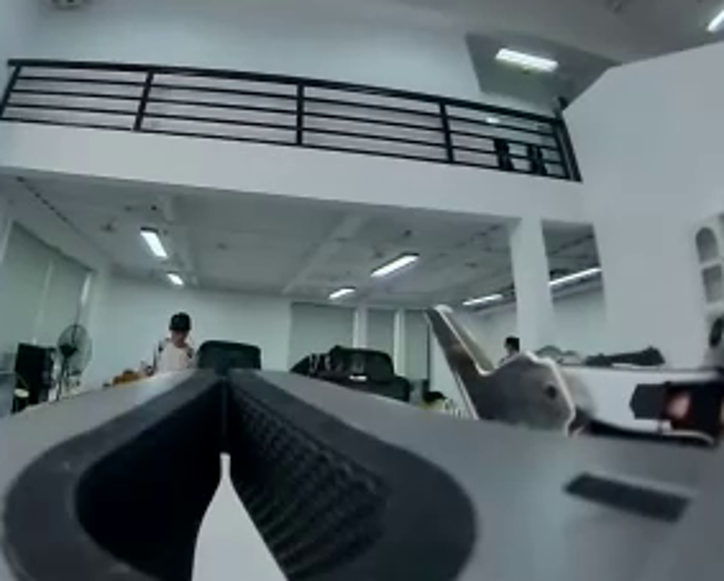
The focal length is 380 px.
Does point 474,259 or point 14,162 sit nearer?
point 14,162

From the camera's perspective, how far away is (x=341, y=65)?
11.869 ft

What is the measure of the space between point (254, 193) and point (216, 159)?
0.436 m

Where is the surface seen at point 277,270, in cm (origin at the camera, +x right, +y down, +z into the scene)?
(-131.5, -29.9, 615.8)

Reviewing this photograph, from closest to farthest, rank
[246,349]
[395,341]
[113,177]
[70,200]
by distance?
[246,349], [113,177], [70,200], [395,341]

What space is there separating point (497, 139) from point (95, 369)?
7.636 meters

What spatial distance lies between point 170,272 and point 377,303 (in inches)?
159.22

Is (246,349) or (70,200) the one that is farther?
(70,200)

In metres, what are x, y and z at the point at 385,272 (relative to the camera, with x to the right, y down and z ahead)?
(0.298, -0.227, 5.232)

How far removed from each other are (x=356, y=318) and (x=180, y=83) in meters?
5.949

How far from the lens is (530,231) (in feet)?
12.117

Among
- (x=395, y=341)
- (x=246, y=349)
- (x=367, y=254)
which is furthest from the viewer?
(x=395, y=341)

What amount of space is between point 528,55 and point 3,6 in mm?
7056

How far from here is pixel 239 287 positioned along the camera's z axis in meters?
7.395

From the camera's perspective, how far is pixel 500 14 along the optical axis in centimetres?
424.0

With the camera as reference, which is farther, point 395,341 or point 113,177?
point 395,341

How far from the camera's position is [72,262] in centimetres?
527.5

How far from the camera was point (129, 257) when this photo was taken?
5.969 meters

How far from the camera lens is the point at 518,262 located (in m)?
3.771

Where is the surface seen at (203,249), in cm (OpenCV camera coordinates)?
(-220.3, -51.4, 516.2)

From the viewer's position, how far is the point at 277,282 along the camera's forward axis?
22.901 ft

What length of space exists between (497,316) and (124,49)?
301.80 inches

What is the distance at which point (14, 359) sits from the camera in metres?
3.740
